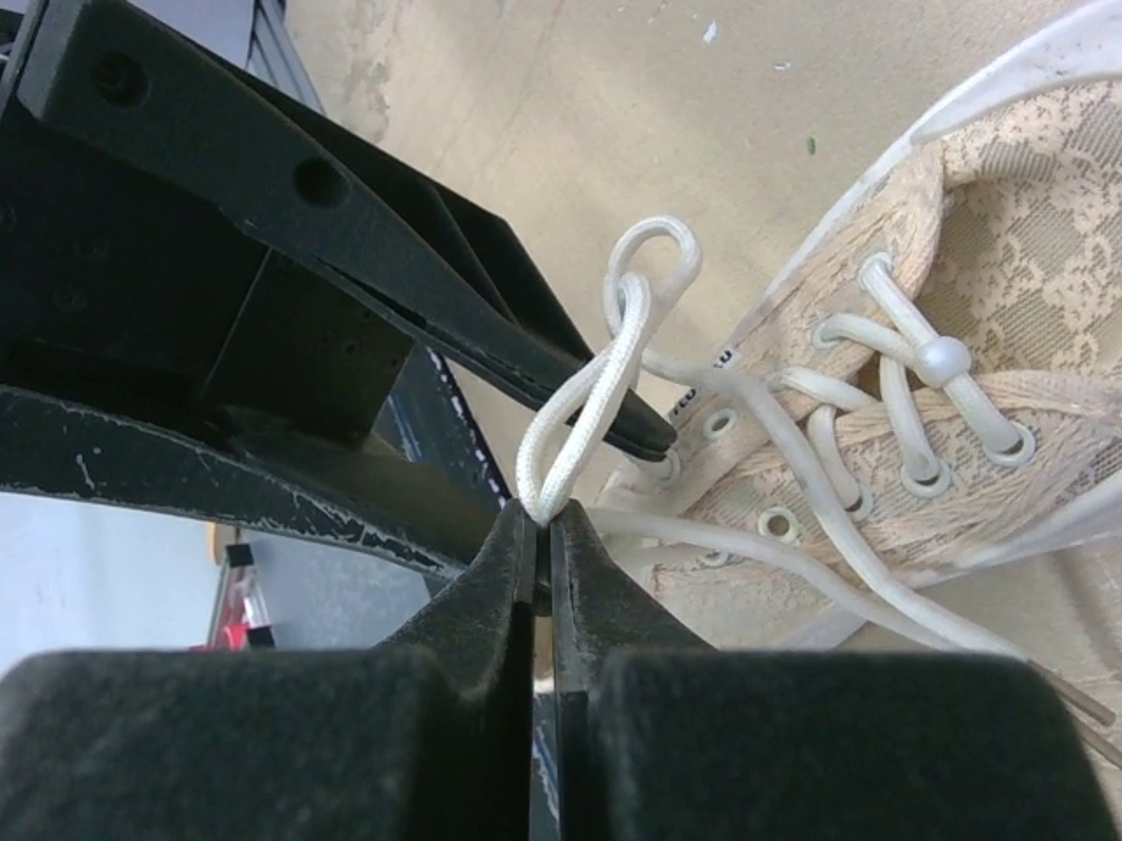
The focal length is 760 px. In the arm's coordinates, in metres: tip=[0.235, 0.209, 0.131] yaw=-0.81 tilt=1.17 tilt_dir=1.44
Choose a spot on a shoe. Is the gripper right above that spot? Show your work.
Shoe: pixel (1010, 333)
Spot straight below the gripper: (702, 488)
Error right in the picture ≈ 0.047 m
Error up in the picture ≈ 0.034 m
Picture right, in the arm's axes = (cos(yaw), sin(yaw)) = (cos(-0.81), sin(-0.81)) = (0.689, -0.724)
Picture up, in the arm's axes = (-sin(yaw), cos(yaw)) = (0.724, 0.689)
Move = error right × picture right + error up × picture up = 0.047 × (0.689, -0.724) + 0.034 × (0.724, 0.689) = (0.057, -0.011) m
New position = tip + move = (0.235, 0.209) + (0.057, -0.011) = (0.292, 0.198) m
Distance to move = √(0.057² + (-0.011)²) = 0.058 m
Lined up (within 0.02 m)? 0.058 ≥ 0.02, so no
